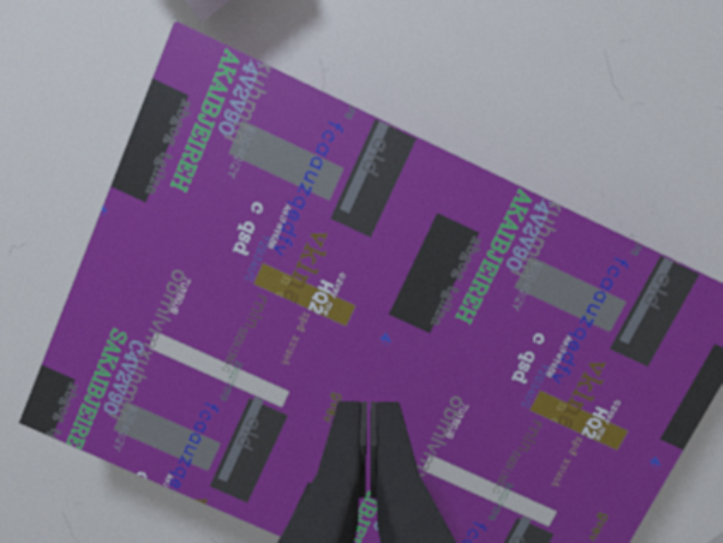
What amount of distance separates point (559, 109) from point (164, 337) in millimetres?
175

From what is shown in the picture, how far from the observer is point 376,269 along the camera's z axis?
0.137 m

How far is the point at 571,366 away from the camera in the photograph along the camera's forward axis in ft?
0.458

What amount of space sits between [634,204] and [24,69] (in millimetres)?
256

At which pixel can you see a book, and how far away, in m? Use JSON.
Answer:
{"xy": [366, 292], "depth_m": 0.138}

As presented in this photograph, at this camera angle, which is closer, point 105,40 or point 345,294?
point 345,294

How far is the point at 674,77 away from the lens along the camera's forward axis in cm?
15.9

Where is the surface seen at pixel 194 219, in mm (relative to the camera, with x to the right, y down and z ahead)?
(-57, -18, 136)

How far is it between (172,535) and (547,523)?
16.1 cm

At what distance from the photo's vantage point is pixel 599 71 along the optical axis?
0.523ft

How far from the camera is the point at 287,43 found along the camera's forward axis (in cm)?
16.0

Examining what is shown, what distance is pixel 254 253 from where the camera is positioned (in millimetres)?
137

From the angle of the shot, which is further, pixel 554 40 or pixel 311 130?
pixel 554 40

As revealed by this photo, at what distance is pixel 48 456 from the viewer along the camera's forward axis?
0.179 meters

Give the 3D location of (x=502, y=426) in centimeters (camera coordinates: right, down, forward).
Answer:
(5.0, 5.5, 14.2)

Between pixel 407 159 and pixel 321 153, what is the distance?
29 millimetres

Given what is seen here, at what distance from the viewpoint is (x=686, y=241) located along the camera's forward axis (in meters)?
0.166
